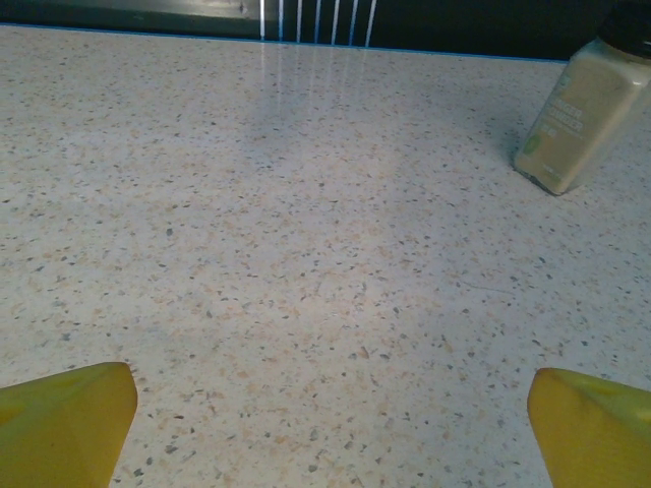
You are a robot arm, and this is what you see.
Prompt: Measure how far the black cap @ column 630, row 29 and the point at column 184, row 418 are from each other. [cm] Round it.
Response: 28

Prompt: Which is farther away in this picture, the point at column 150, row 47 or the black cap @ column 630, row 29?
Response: point at column 150, row 47

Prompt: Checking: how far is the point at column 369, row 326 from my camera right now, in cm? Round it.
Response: 19

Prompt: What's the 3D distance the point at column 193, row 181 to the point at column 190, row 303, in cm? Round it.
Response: 9

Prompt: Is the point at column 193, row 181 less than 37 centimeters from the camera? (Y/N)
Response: Y

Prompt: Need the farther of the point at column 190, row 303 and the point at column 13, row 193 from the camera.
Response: point at column 13, row 193

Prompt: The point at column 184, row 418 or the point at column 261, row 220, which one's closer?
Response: point at column 184, row 418

